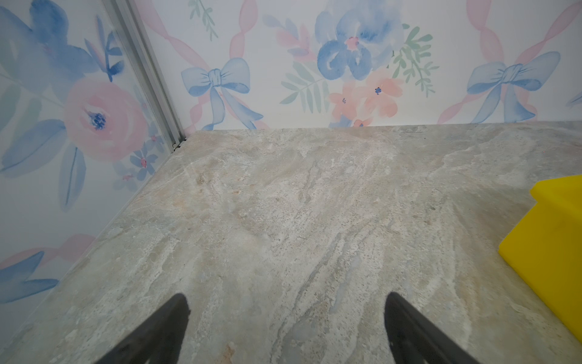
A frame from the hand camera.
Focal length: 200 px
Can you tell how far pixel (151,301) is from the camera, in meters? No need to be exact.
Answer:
Looks like 0.20 meters.
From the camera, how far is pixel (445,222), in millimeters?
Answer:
Close to 240 millimeters.
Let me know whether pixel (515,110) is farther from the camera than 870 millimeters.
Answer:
no
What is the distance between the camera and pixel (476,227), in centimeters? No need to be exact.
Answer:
23 centimeters.
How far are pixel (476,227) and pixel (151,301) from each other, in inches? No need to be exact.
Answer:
It comes to 14 inches.
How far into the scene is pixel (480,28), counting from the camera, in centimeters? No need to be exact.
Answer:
Depth: 35 centimeters.
